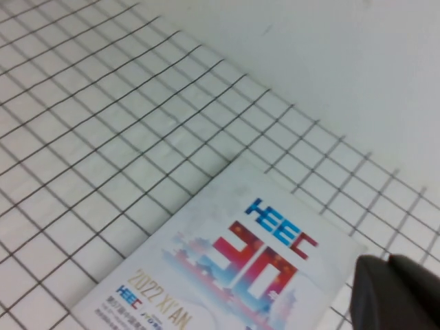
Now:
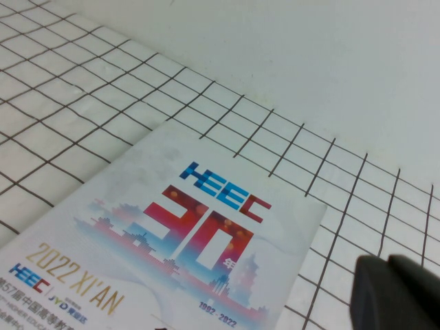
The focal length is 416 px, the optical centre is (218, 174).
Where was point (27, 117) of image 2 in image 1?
[133, 150]
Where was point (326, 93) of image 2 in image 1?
[392, 133]
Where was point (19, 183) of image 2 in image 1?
[125, 212]
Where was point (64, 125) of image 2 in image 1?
[160, 157]
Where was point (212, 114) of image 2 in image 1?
[283, 143]
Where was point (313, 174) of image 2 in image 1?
[365, 208]
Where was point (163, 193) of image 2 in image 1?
[229, 228]
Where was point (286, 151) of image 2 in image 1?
[345, 184]
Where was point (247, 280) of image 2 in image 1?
[285, 312]
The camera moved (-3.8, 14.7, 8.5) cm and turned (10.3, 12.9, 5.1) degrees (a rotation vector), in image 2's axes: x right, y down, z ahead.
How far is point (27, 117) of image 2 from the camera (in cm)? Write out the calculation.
In image 1: (133, 150)
Lens distortion: small
Without the rotation = (133, 150) rotated by (-10.3, -12.9, -5.1) degrees = (29, 239)
Parallax in y = 239 - 117 = 122 px
Pixels from centre = 239 - 174 = 65 px
Depth = (focal length * move down - pixels from centre * move ahead) / parallax = (416 * 14.7 - 65 * 8.5) / 122 = (6115.2 - 552.5) / 122 = 5562.7 / 122 = 45.6 cm
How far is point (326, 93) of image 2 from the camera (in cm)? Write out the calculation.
In image 1: (392, 133)
Lens distortion: small
Without the rotation = (392, 133) rotated by (-10.3, -12.9, -5.1) degrees = (289, 198)
Parallax in y = 198 - 93 = 105 px
Pixels from centre = 198 - 174 = 24 px
Depth = (focal length * move down - pixels from centre * move ahead) / parallax = (416 * 14.7 - 24 * 8.5) / 105 = (6115.2 - 204) / 105 = 5911.2 / 105 = 56.3 cm
